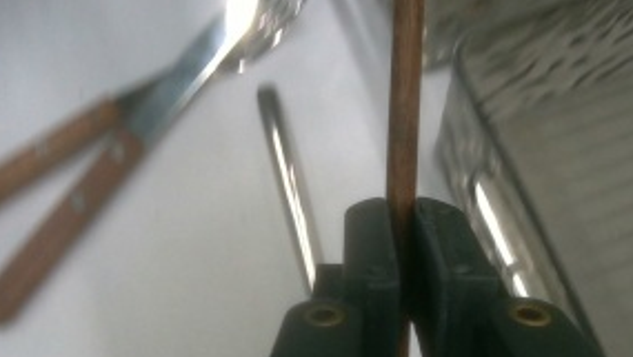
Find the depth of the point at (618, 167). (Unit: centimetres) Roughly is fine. 20cm
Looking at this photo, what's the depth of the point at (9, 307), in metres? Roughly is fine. 0.21m
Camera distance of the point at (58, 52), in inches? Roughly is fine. 10in
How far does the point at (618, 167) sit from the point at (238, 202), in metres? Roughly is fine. 0.17m
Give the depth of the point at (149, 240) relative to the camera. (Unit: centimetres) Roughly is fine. 22cm
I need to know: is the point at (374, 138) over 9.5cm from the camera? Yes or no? yes
